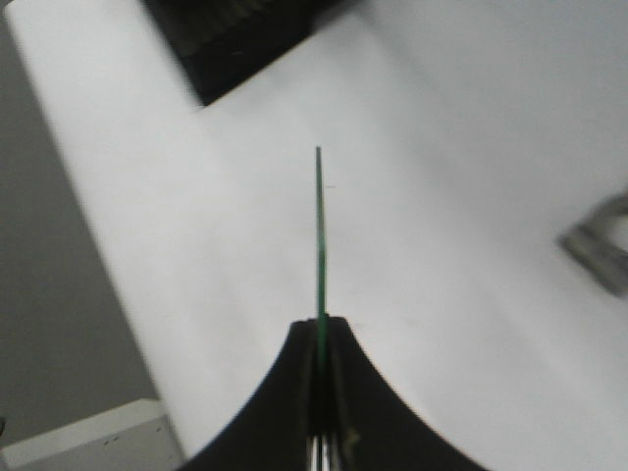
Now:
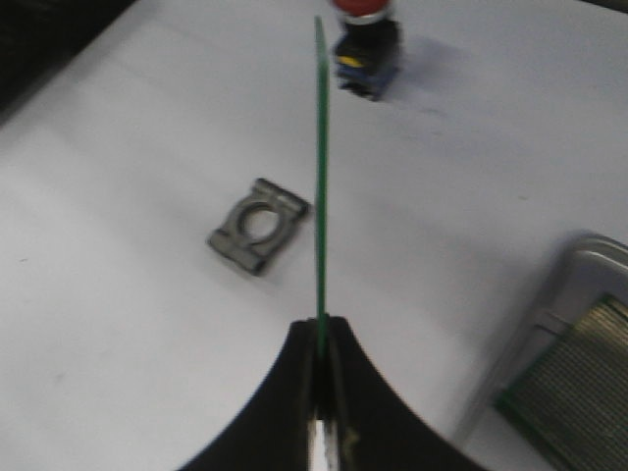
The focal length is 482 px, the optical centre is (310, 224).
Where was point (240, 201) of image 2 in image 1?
[615, 199]
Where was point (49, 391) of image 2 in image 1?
hidden
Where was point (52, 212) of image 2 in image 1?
[362, 144]
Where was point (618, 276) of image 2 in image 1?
out of view
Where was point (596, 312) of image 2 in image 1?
out of view
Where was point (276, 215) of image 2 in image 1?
out of view
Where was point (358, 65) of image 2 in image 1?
out of view
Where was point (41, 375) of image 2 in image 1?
hidden
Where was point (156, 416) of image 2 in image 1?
[467, 413]
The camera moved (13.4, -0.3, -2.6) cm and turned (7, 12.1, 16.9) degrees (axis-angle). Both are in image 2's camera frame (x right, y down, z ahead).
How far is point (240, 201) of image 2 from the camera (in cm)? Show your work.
Same point in image 1: (615, 199)
Lens distortion: small
With the camera's turn undone = (615, 199) rotated by (-7, -12.1, -16.9) degrees = (477, 192)
Disparity in x = 477 - 240 = 237 px
Pixels from centre = 477 - 310 = 167 px
Depth = (focal length * move right - pixels from centre * move ahead) / disparity = (482 * 13.4 - 167 * (-2.6)) / 237 = (6458.8 - (-434.2)) / 237 = 6893 / 237 = 29.1 cm
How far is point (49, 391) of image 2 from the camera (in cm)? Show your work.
Same point in image 1: hidden, so can't triangulate
Depth: about 27.6 cm
